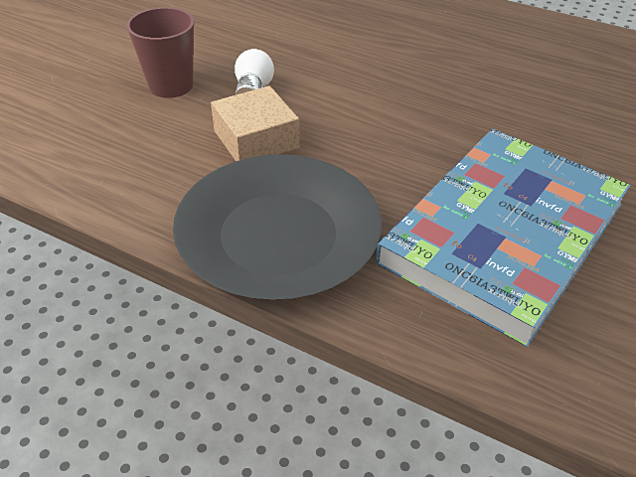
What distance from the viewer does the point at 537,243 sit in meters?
0.54

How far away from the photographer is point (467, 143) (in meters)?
0.68

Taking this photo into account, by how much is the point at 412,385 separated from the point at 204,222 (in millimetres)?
227

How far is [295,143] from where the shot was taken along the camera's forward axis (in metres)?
0.66

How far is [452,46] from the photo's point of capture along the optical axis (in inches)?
32.01

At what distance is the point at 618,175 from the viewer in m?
0.64

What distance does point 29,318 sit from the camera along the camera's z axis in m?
1.43

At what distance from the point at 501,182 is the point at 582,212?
0.07m

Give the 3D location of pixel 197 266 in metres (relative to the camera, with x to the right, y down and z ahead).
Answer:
(-0.096, 0.023, 0.527)

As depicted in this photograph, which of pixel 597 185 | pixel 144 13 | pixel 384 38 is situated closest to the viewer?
pixel 597 185

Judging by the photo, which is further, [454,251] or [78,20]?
[78,20]

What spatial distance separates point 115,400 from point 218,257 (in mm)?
858

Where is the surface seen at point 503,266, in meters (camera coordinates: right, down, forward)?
(0.147, 0.022, 0.523)

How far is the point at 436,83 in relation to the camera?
0.75 m

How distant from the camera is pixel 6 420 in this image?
1255mm

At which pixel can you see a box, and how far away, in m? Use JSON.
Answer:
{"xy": [255, 124], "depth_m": 0.632}

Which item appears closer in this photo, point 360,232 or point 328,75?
point 360,232

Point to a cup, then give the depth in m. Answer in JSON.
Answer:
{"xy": [167, 53], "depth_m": 0.680}

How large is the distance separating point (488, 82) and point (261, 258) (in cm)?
37.1
